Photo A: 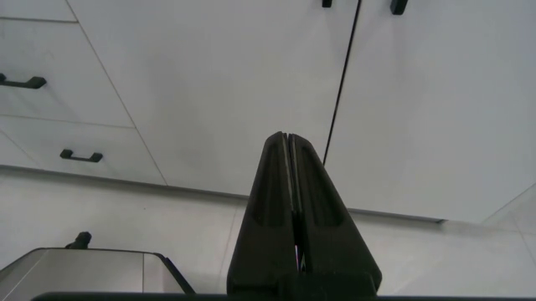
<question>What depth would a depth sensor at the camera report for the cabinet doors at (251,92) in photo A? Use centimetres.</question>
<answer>44.3</answer>
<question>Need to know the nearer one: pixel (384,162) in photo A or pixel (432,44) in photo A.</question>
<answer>pixel (432,44) in photo A</answer>
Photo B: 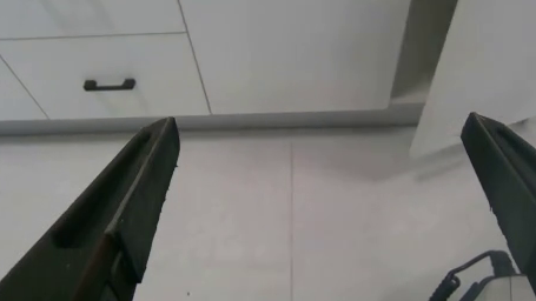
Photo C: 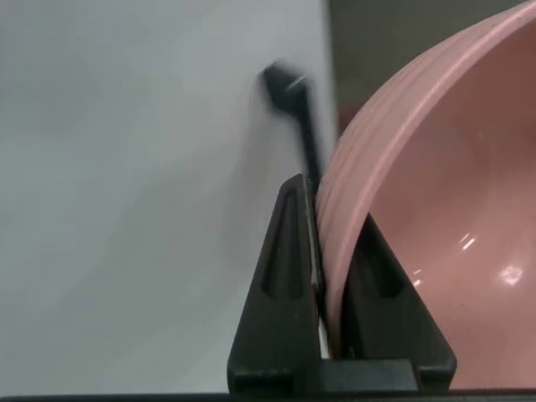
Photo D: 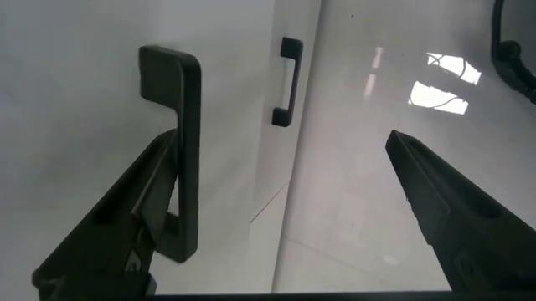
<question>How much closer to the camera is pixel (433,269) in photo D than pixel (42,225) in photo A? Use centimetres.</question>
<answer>25.0</answer>
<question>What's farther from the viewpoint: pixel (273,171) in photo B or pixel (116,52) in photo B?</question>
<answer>pixel (273,171) in photo B</answer>
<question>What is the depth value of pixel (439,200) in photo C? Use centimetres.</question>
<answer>14.3</answer>
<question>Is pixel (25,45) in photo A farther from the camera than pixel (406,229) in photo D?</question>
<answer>nope</answer>
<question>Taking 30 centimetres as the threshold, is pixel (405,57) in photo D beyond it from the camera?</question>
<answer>yep</answer>
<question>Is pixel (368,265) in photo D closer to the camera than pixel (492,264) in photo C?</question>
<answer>nope</answer>
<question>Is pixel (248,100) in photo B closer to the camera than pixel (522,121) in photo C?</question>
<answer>nope</answer>
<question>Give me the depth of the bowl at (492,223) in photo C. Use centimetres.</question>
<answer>14.7</answer>
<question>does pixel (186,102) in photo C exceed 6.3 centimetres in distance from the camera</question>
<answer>yep</answer>
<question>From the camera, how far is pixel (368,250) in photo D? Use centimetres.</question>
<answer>57.4</answer>
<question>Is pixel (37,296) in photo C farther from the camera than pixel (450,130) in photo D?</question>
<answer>nope</answer>
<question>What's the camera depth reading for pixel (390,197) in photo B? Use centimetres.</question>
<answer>80.9</answer>
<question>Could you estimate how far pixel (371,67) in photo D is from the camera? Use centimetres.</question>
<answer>46.9</answer>
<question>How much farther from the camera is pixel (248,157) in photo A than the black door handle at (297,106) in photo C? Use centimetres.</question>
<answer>44.0</answer>
